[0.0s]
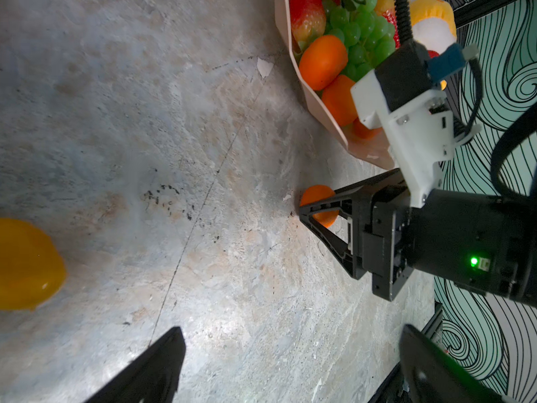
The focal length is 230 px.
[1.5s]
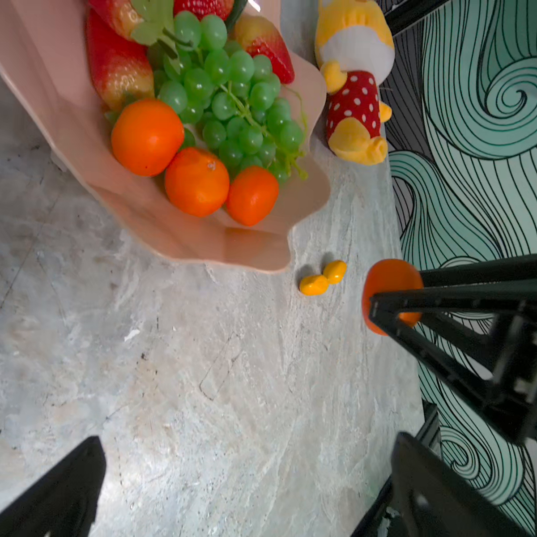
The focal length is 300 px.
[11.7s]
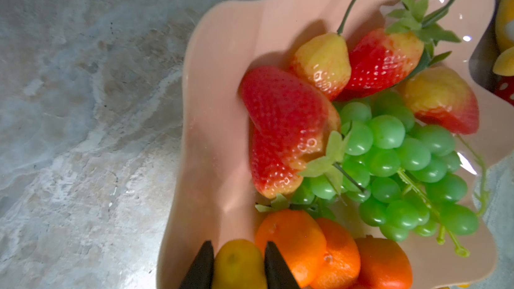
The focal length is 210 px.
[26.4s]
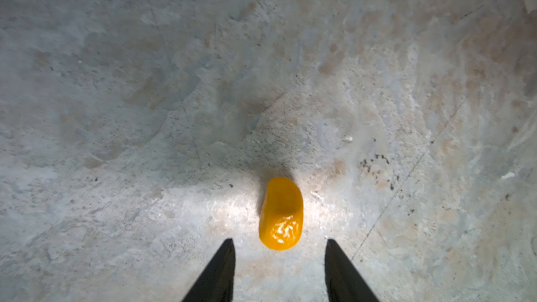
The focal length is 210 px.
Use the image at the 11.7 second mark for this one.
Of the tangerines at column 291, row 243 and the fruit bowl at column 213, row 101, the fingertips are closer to the tangerines.
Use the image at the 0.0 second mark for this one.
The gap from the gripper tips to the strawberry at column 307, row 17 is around 22 cm.
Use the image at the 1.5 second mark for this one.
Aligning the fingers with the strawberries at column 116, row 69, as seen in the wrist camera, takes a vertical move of 11 cm up.
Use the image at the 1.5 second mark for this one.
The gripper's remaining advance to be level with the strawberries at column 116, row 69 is 14 cm.
